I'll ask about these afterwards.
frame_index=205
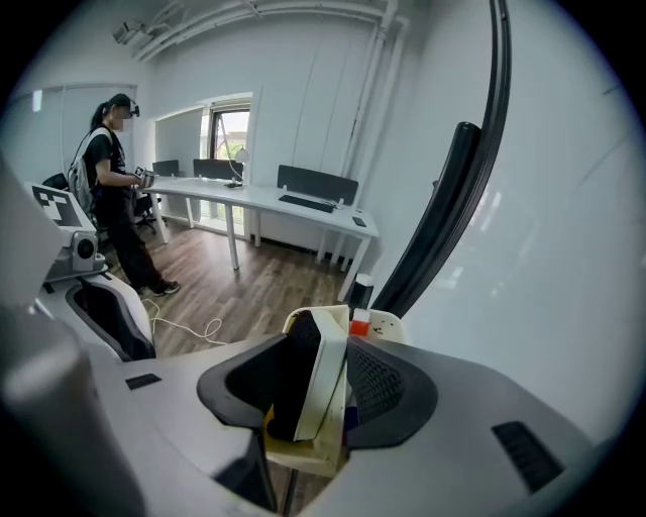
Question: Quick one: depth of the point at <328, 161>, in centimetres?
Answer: 135.5 cm

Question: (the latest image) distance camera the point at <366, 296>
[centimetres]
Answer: 12.5 cm

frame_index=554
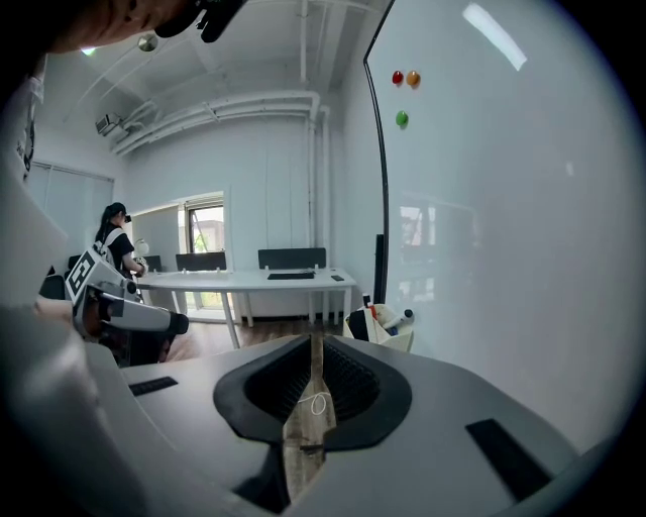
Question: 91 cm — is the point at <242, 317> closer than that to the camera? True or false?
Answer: false

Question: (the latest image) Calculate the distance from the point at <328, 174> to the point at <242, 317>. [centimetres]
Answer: 217.5 cm

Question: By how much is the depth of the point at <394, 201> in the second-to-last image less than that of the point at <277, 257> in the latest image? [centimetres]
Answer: 63.5 cm

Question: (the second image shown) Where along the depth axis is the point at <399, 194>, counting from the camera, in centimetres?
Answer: 26.4 cm

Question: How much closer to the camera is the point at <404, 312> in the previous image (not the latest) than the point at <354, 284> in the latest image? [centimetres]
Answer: 116.1 cm

